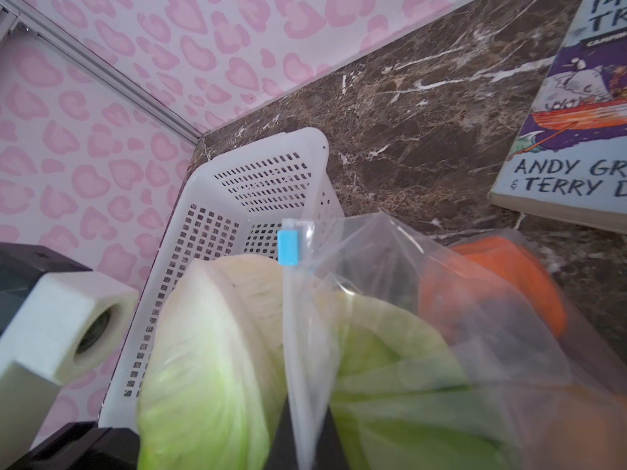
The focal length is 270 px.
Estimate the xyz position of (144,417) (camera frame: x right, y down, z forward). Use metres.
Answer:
(-0.059, 0.060, 0.092)

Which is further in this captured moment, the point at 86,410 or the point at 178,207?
the point at 86,410

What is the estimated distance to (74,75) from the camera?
0.583 m

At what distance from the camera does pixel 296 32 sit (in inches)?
17.77

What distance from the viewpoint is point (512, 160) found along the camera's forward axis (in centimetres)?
22.2

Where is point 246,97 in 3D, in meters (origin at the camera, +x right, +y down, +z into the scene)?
(-0.151, -0.289, 0.607)

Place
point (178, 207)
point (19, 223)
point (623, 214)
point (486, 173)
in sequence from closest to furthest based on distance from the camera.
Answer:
1. point (623, 214)
2. point (486, 173)
3. point (178, 207)
4. point (19, 223)

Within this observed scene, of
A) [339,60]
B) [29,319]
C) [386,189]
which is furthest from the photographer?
[339,60]

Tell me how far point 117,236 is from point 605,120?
81.5 centimetres

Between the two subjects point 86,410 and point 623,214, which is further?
point 86,410

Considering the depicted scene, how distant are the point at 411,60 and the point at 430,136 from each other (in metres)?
0.125

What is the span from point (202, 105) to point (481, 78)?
0.606 m

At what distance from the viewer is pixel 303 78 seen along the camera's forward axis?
517 millimetres

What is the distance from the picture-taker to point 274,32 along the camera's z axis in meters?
0.459

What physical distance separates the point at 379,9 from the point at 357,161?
0.224m

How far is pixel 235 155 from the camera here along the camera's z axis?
0.333 meters

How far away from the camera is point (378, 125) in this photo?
1.152ft

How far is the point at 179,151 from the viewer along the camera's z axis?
0.755 metres

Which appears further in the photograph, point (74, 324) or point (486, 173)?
point (486, 173)

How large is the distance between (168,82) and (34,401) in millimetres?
690

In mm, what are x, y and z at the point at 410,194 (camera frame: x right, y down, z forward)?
(101, -40, 290)

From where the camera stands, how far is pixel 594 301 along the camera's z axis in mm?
183

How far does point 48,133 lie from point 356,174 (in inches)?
25.85
